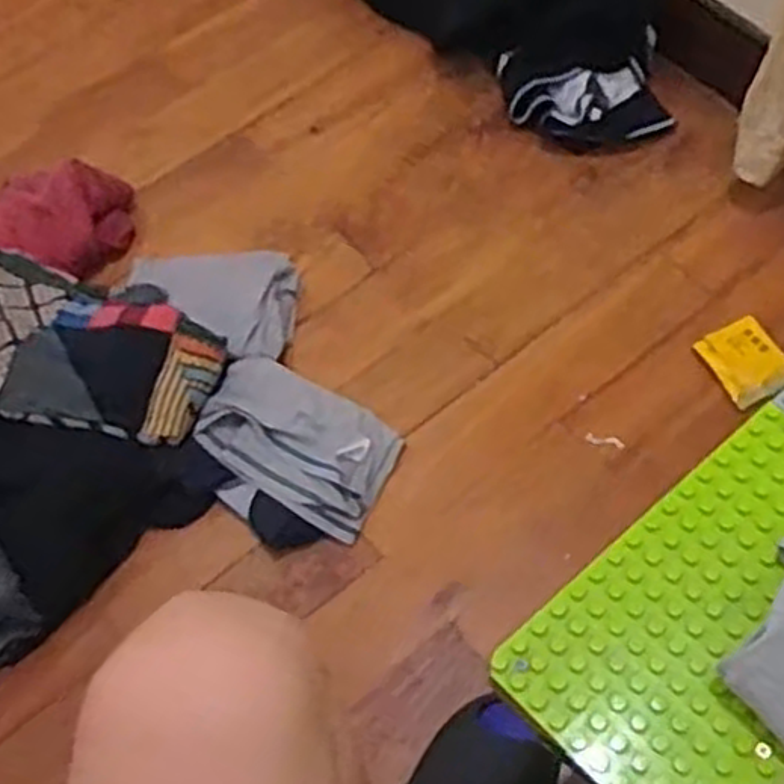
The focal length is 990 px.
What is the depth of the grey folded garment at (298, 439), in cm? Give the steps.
Edges: (201, 412), (375, 505)
Physical size: about 19.1 cm
Size in pixels = sqrt((375 - 201)^2 + (505 - 412)^2) = 197 px
Depth = focal length * physical size / size in pixels = 990 * 19.1 / 197 = 96.0 cm
